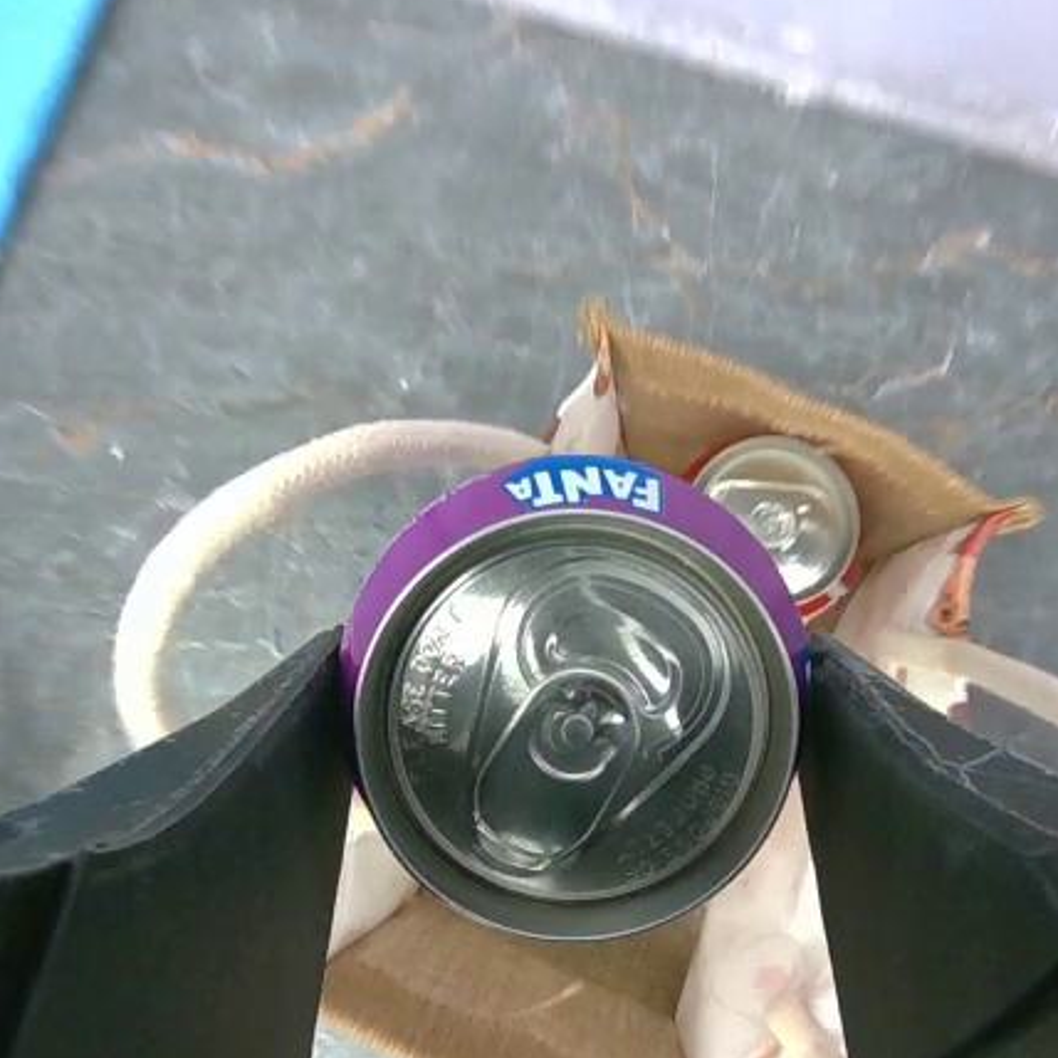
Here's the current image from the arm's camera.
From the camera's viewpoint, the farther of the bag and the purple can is the bag.
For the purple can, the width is 5.6 centimeters.
